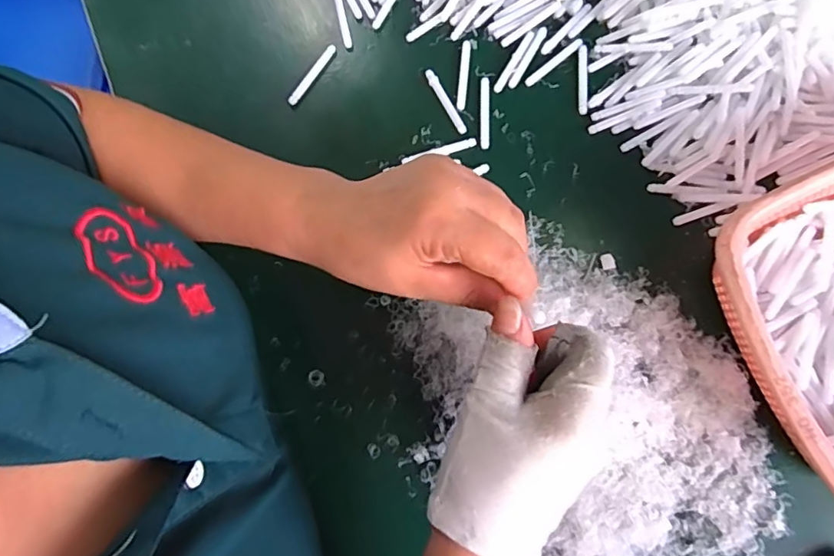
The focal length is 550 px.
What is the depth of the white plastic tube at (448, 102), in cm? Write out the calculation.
Edge pixels: (426, 70), (465, 134)
Actual size ≈ 6.0 cm
Size in pixels = √((465 - 426)² + (134 - 70)²) = 75 px
Depth = focal length · actual size / size in pixels = 550 · 6.0 / 75 = 44.0 cm
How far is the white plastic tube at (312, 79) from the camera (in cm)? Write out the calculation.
Edge pixels: (335, 45), (289, 105)
Actual size ≈ 6.1 cm
Size in pixels = √((335 - 289)² + (105 - 45)²) = 76 px
Depth = focal length · actual size / size in pixels = 550 · 6.1 / 76 = 44.1 cm
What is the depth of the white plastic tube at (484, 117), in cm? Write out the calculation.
Edge pixels: (484, 76), (484, 150)
Actual size ≈ 5.9 cm
Size in pixels = 150 - 76 = 74 px
Depth = focal length · actual size / size in pixels = 550 · 5.9 / 74 = 43.9 cm
